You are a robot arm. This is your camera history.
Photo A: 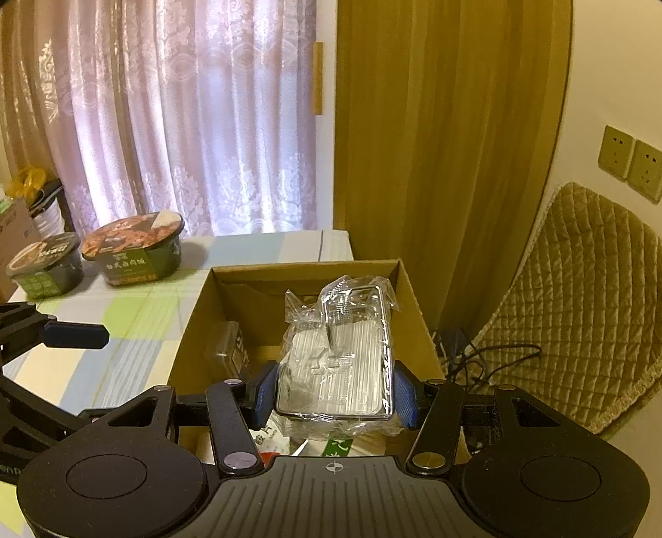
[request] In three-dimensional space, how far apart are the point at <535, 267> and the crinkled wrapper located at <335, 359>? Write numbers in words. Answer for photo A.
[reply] Six hundred thirty-one millimetres
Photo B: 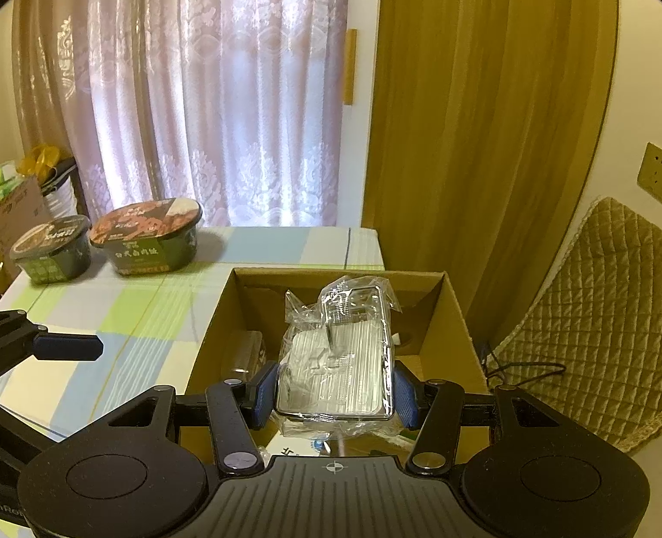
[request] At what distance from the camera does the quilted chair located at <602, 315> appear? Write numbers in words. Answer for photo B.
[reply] Four hundred twenty-nine millimetres
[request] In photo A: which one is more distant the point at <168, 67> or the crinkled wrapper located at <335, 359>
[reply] The point at <168, 67>
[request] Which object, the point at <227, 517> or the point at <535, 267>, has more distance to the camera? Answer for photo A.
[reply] The point at <535, 267>
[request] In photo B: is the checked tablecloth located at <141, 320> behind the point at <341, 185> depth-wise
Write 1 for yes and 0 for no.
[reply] 0
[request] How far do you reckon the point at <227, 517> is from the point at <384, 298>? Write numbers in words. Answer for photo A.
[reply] One hundred twenty-one millimetres
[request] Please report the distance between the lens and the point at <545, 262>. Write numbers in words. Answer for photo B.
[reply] Six hundred seventy-four millimetres
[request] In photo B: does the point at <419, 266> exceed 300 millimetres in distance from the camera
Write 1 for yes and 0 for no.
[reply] 1
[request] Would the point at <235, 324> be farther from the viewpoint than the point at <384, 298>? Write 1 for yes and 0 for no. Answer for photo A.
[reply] 1
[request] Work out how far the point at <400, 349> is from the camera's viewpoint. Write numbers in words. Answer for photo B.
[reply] Three hundred sixty-seven millimetres
